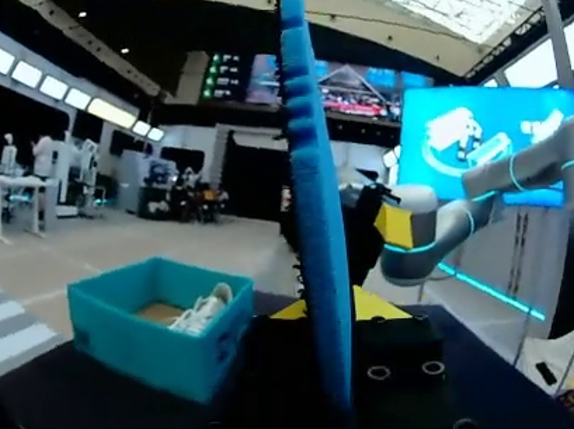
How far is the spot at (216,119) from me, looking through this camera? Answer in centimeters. That's 725.7 centimeters.
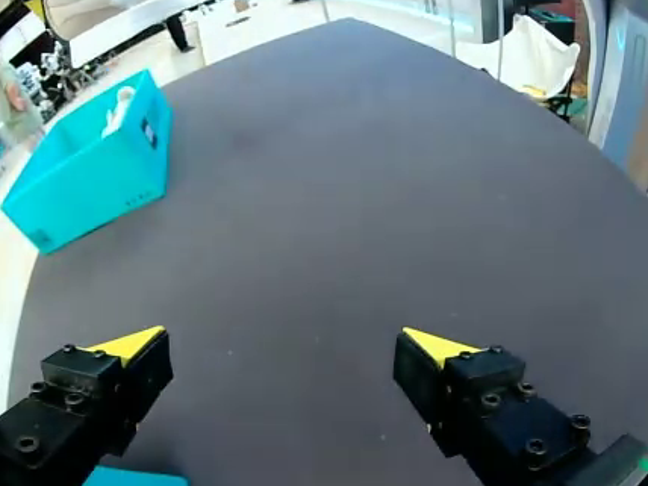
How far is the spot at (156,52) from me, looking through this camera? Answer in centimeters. That's 486.3 centimeters.
